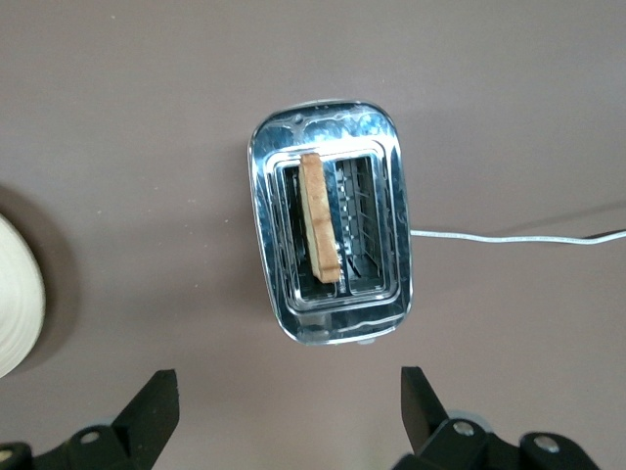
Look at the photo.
> which one is more distant the bread at (321,217) or pixel (455,313)
Pixel (455,313), I'd say.
> At what distance from the camera does pixel (334,422) appear (inches)?
The depth is 24.7 inches.
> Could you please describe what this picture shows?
A shiny metallic toaster with a slice of bread in one of its slots sits on a plain greyish surface, with a white cord to its right, part of a round white object at the left edge and two black gripper fingers at the bottom.
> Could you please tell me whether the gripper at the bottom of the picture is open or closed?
It is open.
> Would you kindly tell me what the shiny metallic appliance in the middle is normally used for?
Toasting bread.
> what depth is pixel (498,410) at
Use inches.
25.1 inches or so.
